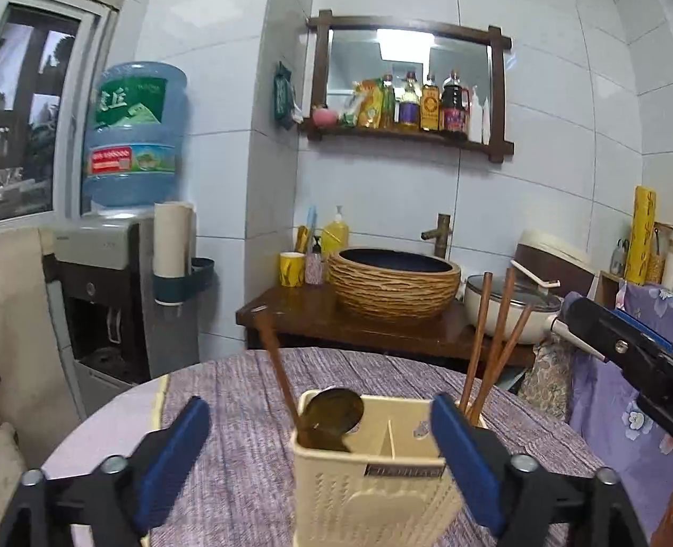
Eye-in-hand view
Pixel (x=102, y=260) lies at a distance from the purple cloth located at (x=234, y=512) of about 62.9 cm.
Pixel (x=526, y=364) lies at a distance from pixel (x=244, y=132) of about 94.4 cm.
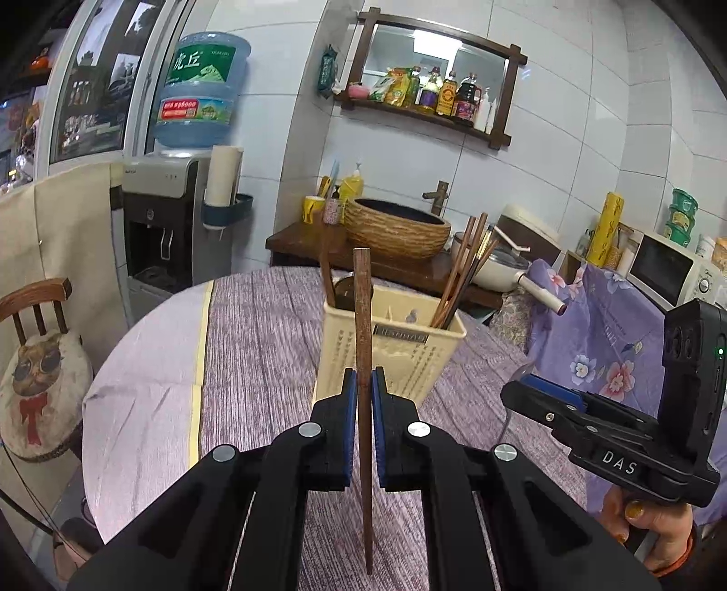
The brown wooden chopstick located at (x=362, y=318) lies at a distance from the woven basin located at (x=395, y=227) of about 74.3 cm.
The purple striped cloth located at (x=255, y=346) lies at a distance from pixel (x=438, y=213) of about 95.5 cm.
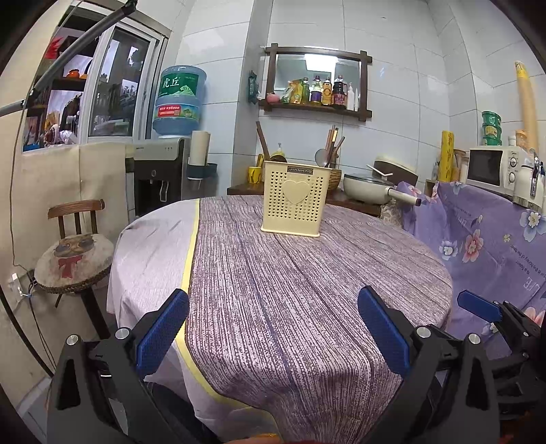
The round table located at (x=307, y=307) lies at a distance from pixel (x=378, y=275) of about 16.0 cm.
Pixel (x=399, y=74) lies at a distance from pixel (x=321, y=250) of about 158.0 cm.
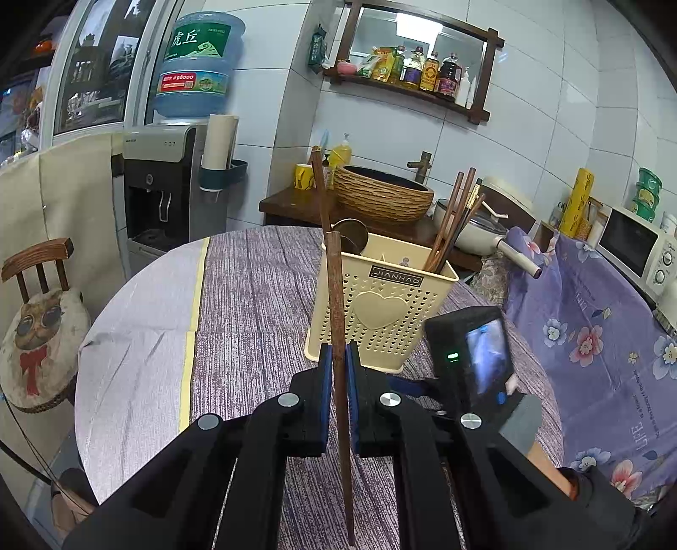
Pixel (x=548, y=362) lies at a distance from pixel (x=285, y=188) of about 127.6 cm.
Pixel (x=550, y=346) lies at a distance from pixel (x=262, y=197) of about 125.9 cm.
